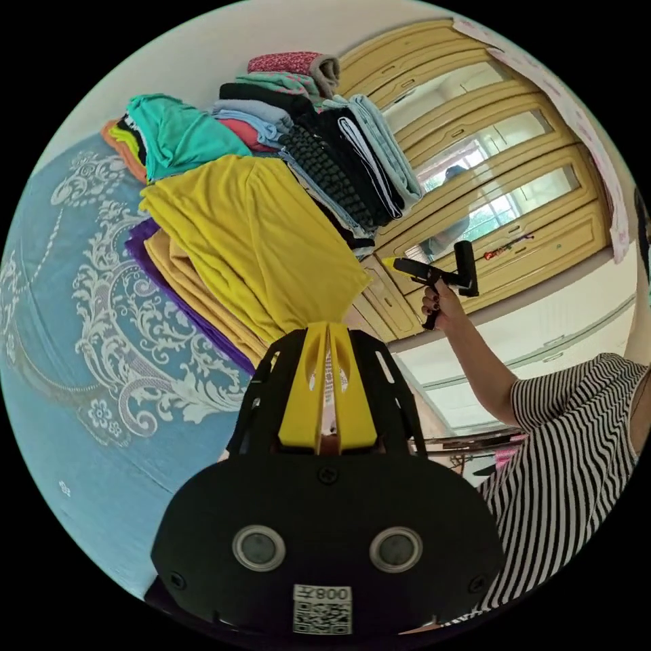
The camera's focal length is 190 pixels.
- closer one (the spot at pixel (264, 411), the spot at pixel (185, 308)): spot at pixel (264, 411)
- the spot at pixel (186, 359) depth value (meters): 0.206
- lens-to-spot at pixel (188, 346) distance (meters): 0.213
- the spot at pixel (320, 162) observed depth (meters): 0.320
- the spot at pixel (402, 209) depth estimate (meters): 0.338
